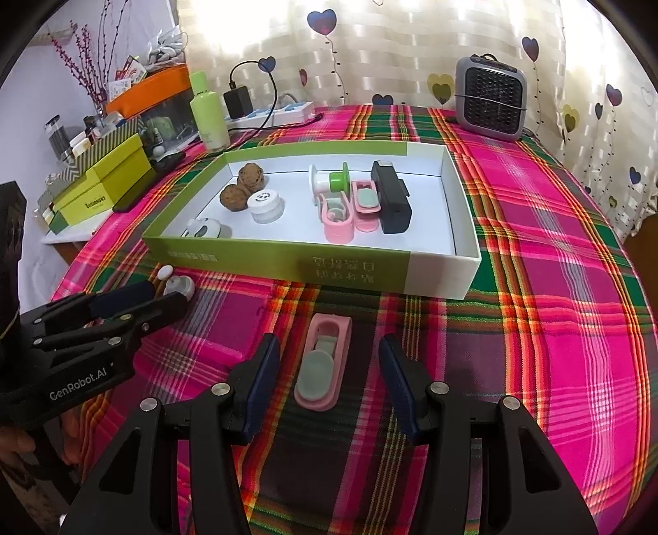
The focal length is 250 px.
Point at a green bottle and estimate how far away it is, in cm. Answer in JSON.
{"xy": [206, 106], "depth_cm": 30.3}
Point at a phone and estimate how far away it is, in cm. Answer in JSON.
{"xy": [167, 164], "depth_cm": 34.6}
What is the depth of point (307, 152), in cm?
23.1
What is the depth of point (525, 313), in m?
0.118
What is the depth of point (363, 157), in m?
0.222
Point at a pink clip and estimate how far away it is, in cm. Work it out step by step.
Location: (337, 216)
Edges: (321, 220), (353, 216)
Apparent size = sqrt((353 - 321)^2 + (220 - 216)^2) = 32 px
Real size ≈ 2.2 cm
Distance from the camera = focal length * real size / apparent size = 250 * 2.2 / 32 = 17.2 cm
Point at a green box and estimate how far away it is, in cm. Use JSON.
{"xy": [401, 270], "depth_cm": 12.5}
